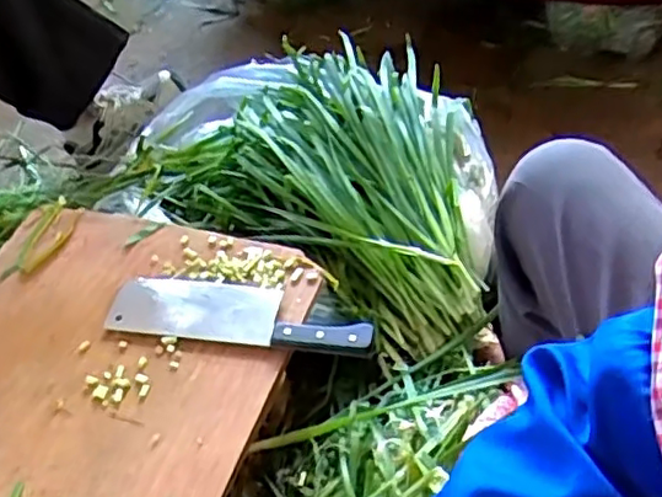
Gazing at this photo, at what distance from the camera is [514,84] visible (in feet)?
4.41

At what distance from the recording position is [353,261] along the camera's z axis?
2.697ft

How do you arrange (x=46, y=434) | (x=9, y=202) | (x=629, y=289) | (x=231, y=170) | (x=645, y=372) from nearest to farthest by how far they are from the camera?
(x=645, y=372) → (x=629, y=289) → (x=46, y=434) → (x=231, y=170) → (x=9, y=202)

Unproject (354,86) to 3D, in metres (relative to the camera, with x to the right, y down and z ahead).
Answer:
(0.031, -0.213, 0.964)

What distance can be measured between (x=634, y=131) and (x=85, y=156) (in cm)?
92.8

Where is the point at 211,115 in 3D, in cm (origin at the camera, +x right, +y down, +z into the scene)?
(-18.8, -21.1, 116.8)

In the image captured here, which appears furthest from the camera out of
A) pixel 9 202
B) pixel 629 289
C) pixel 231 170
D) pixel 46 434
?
pixel 9 202

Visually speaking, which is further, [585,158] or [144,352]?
[144,352]

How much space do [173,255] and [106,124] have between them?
500 mm

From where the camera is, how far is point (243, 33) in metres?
1.52

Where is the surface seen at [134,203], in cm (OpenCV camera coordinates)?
(-26.9, -6.1, 101.6)

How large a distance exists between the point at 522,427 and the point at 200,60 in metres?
1.35

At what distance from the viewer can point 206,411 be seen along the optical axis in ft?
2.22

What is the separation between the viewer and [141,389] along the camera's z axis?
2.293 feet

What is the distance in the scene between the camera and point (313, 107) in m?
0.95

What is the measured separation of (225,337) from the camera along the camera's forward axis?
0.72m

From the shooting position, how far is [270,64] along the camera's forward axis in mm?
1041

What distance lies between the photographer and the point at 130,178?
41.70 inches

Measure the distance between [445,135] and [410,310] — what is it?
0.790 ft

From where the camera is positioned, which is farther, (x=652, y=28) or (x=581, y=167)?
(x=652, y=28)

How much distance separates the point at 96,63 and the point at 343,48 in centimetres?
39.0

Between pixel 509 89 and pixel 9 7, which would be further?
pixel 509 89

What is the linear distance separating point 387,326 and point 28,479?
0.38 meters
